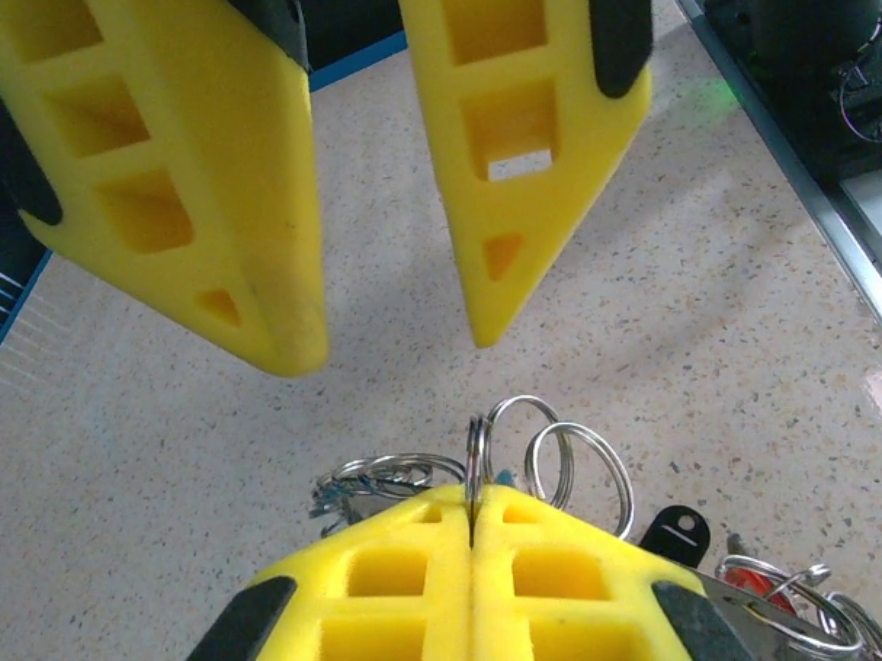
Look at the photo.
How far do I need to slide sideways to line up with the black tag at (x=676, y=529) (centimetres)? I'd say 8.1 centimetres right.
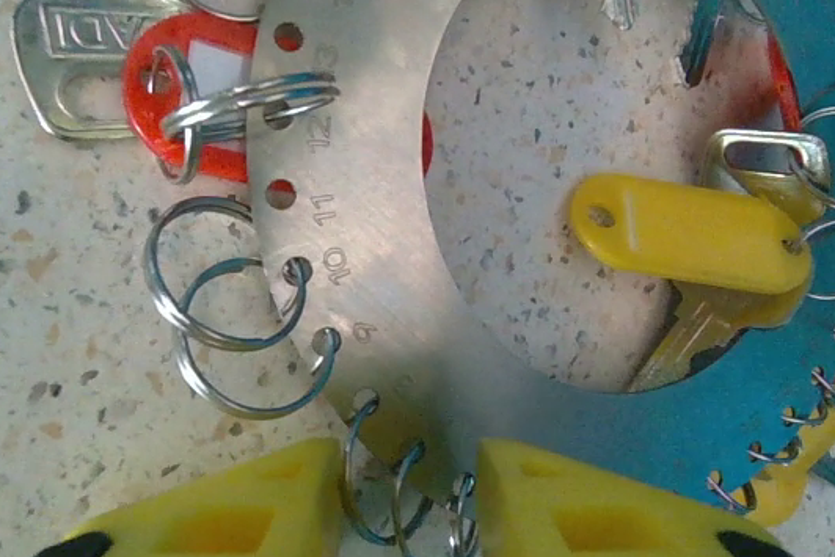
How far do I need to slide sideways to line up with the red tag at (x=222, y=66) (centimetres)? I'd say 2.7 centimetres left.
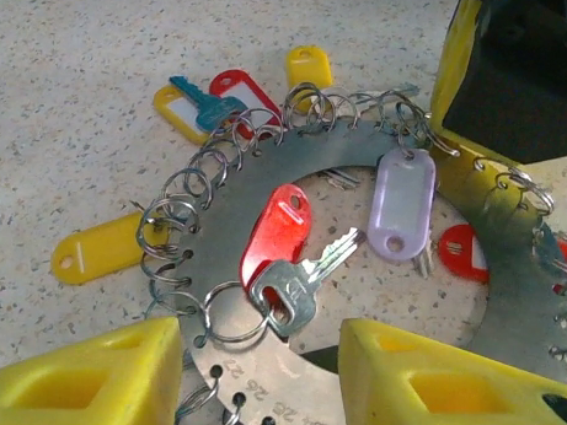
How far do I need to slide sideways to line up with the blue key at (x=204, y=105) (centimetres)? I'd say 2.7 centimetres left.
